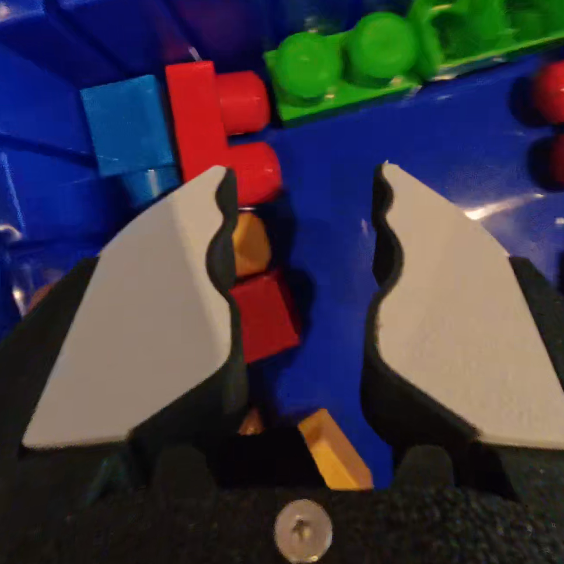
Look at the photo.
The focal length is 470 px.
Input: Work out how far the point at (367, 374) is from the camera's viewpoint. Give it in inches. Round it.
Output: about 3 in
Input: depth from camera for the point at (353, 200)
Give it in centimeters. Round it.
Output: about 22 cm
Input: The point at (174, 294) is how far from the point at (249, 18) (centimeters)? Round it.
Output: about 12 cm
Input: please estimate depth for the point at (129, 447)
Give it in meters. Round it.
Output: about 0.07 m
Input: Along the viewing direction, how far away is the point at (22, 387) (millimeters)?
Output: about 73 mm
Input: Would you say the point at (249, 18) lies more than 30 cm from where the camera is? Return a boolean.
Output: false
